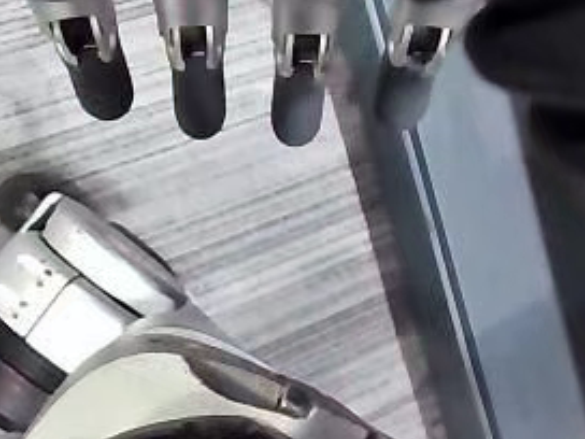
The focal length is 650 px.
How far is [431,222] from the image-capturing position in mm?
603

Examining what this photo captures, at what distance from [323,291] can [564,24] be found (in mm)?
659

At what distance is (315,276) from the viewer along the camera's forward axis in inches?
28.25

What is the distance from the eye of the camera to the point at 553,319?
0.643 m

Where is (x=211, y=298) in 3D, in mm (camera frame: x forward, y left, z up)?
(670, 83, -82)

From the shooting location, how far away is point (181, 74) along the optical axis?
0.153 m

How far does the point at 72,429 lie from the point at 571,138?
0.194 meters

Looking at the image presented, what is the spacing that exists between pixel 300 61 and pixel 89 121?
0.513 meters

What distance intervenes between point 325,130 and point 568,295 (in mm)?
301

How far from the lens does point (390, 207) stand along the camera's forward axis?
71.7 centimetres

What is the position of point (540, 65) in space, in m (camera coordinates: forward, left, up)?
(0.074, -0.027, 0.016)

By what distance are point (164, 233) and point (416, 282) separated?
26.8 centimetres

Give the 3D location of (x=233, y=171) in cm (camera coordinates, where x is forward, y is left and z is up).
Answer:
(68.2, 6.1, 4.9)

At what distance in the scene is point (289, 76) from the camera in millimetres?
156

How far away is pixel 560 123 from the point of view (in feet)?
0.269

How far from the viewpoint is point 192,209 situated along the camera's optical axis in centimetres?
66.4

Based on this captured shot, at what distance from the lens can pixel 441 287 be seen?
24.14 inches
